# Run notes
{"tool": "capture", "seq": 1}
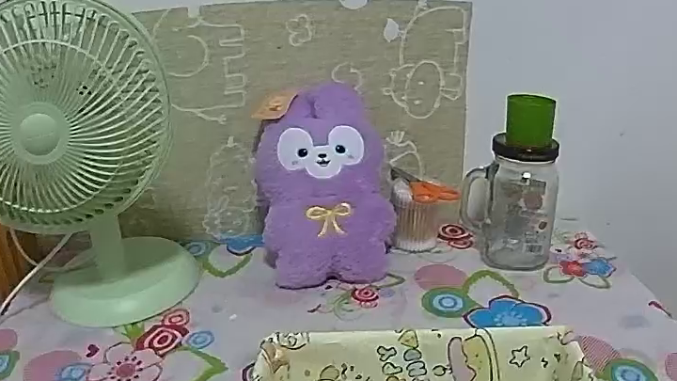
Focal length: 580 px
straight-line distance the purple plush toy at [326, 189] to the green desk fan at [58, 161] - 26.1 centimetres
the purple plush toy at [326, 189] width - 12.9 centimetres
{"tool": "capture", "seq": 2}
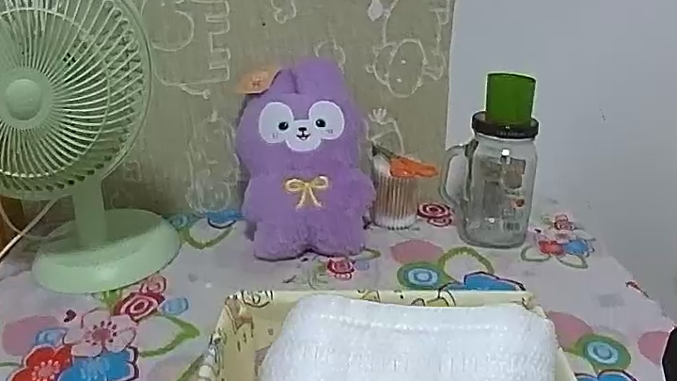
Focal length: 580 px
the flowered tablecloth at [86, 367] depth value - 41.6 centimetres
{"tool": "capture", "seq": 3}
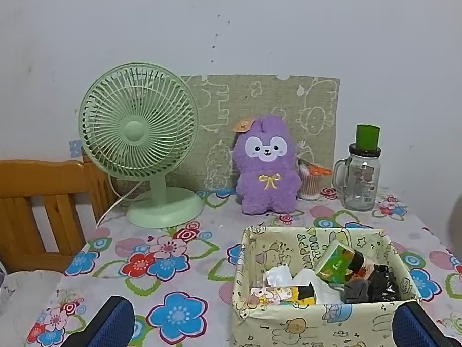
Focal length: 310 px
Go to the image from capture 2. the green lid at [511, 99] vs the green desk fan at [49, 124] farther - The green lid
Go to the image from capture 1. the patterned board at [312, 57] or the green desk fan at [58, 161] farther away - The patterned board
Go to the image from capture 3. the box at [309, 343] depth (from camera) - 29.2 centimetres
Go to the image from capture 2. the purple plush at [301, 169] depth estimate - 56.6 centimetres
